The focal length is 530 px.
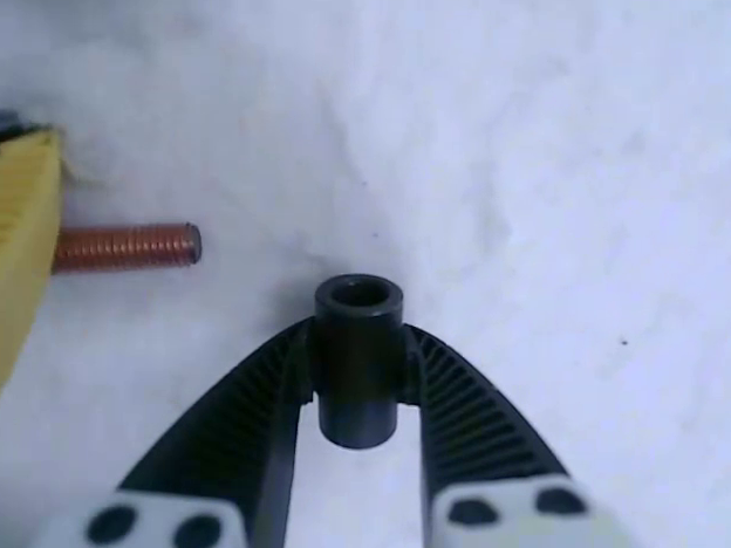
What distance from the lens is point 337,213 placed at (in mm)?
121

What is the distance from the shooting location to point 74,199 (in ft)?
0.392

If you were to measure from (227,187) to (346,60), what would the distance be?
0.124ft

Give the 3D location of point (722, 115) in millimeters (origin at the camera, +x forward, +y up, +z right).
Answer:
(116, 35, 79)

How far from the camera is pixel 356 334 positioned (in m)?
0.110

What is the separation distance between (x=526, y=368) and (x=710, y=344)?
0.158 feet

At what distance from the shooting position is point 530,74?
0.369 feet

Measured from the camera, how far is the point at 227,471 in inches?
3.39

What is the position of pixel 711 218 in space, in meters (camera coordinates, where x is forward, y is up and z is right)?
(0.124, 0.013, 0.082)

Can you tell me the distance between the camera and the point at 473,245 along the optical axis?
0.409 ft

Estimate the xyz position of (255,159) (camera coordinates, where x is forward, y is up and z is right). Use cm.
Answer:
(11.7, 2.5, -2.4)

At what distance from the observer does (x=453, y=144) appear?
0.117 m

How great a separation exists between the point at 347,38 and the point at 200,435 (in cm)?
8.3

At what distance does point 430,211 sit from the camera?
12.2cm

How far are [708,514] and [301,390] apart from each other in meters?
0.132

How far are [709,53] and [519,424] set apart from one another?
8.9cm

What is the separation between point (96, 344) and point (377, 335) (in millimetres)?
71

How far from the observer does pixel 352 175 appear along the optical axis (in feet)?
0.389
